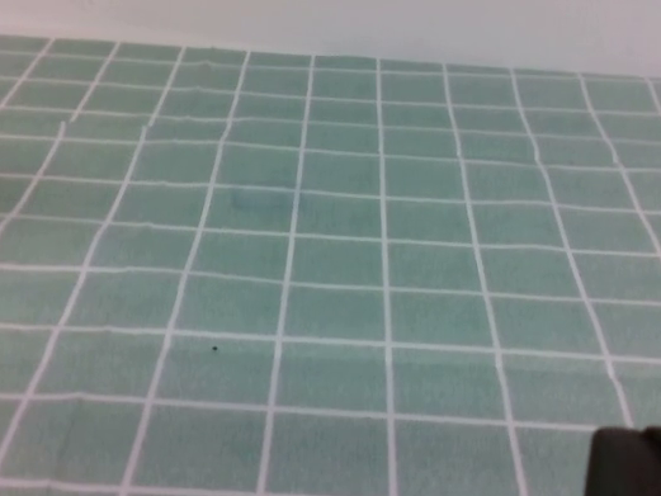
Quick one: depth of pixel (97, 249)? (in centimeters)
38.0
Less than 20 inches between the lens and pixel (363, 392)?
yes
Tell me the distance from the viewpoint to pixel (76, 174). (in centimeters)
43.2
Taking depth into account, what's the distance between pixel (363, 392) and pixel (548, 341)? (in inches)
3.6
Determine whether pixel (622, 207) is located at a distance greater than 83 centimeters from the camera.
no
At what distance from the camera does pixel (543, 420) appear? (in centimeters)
31.0
